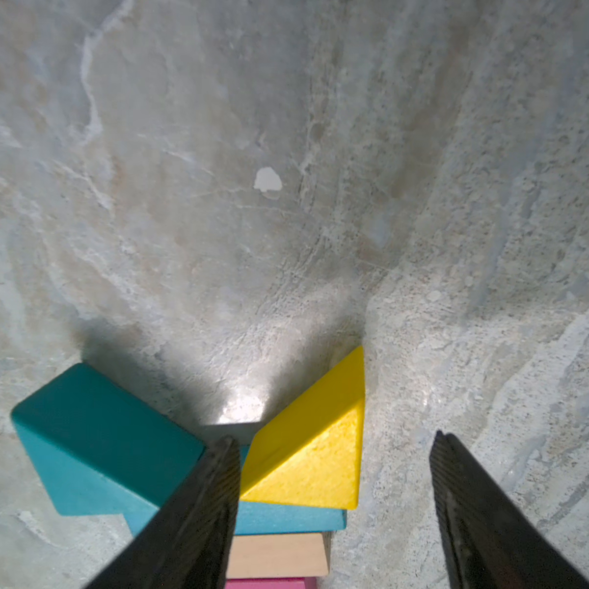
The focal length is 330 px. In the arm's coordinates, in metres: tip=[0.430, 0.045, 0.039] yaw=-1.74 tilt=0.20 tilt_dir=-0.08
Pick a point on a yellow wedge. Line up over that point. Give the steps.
Yellow wedge: at (309, 459)
Spot straight below the gripper: (331, 465)
Error right in the image: about -0.006 m
Error up in the image: about 0.001 m
Image right, in the arm's axes = (cos(yaw), sin(yaw)) = (cos(-1.74), sin(-1.74)) = (-0.168, -0.986)
Image up, in the arm's axes = (-sin(yaw), cos(yaw)) = (0.986, -0.168)
Move = error right * image right + error up * image up = -0.006 * (-0.168, -0.986) + 0.001 * (0.986, -0.168) = (0.002, 0.006) m
Target = tip + move = (0.430, 0.045) + (0.002, 0.006) = (0.432, 0.051) m
Length of the move = sqrt(0.002^2 + 0.006^2) = 0.006 m
Lined up before moving (within 0.02 m)? 0.006 < 0.02, so yes
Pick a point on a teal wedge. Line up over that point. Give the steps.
Teal wedge: at (94, 433)
Spot straight below the gripper: (331, 465)
Error right in the image: about -0.077 m
Error up in the image: about 0.002 m
Image right, in the arm's axes = (cos(yaw), sin(yaw)) = (cos(-1.74), sin(-1.74)) = (-0.168, -0.986)
Image up, in the arm's axes = (-sin(yaw), cos(yaw)) = (0.986, -0.168)
Move = error right * image right + error up * image up = -0.077 * (-0.168, -0.986) + 0.002 * (0.986, -0.168) = (0.015, 0.076) m
Target = tip + move = (0.430, 0.045) + (0.015, 0.076) = (0.445, 0.121) m
Length of the move = sqrt(0.015^2 + 0.076^2) = 0.077 m
Lined up before moving (within 0.02 m)? 0.077 >= 0.02, so no
